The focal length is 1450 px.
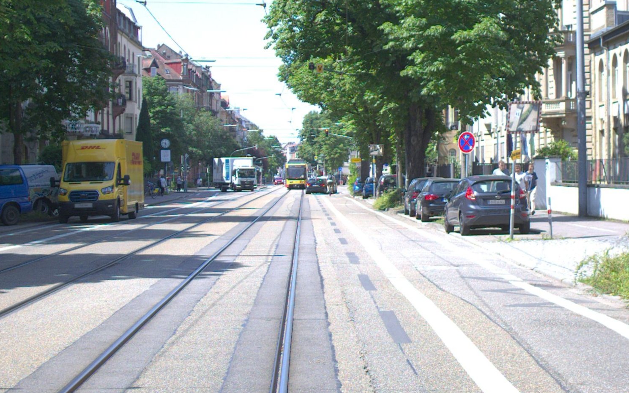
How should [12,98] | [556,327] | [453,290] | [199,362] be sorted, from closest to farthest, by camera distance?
[199,362], [556,327], [453,290], [12,98]

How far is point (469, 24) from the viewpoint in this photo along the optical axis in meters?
42.1

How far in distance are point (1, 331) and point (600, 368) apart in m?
5.82

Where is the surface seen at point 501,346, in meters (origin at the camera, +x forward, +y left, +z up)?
(12.77, -1.65, -1.32)

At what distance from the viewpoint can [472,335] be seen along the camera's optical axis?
44.1ft

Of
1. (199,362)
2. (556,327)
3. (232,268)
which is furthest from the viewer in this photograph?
(232,268)

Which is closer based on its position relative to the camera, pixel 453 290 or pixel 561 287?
pixel 453 290

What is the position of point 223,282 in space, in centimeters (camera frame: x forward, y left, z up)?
(1961, 123, -116)

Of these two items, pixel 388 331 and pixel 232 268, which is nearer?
pixel 388 331

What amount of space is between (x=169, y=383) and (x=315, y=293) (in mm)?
7658

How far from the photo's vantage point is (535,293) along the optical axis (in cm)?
1917

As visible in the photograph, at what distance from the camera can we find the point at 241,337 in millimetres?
13223

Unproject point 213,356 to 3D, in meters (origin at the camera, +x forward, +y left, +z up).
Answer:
(11.82, 0.82, -1.30)

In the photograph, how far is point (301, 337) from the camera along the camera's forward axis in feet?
43.2

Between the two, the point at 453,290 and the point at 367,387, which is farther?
the point at 453,290

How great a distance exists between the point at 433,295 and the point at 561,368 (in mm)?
6821

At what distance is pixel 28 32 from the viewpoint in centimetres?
5154

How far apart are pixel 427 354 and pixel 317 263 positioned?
39.2ft

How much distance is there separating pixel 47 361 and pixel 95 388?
4.79ft

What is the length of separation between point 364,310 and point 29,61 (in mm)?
37350

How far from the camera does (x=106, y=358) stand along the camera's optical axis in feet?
38.9

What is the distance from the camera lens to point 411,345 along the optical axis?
1256cm

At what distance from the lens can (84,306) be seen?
644 inches
